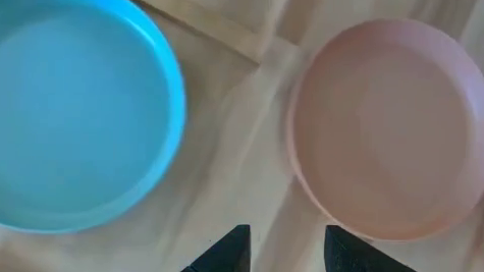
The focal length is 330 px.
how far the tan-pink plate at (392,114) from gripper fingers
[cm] ~22.5cm
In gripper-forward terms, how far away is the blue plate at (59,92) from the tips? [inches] ~6.4in
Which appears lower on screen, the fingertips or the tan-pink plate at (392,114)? The fingertips
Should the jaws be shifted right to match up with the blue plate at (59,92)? No
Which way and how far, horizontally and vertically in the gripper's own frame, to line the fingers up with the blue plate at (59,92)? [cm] Left: 16.6cm and up: 3.5cm
